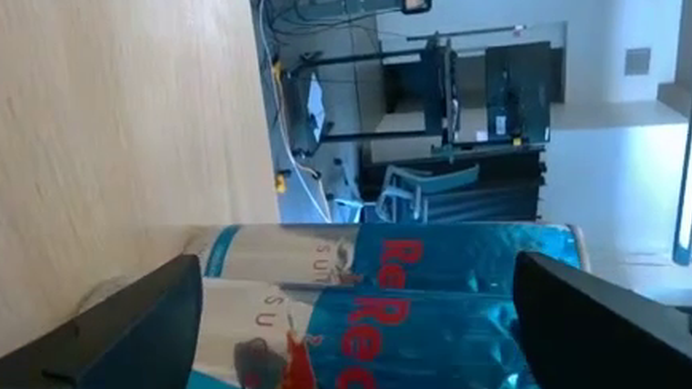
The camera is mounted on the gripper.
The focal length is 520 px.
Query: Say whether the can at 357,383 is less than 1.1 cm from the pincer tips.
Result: No.
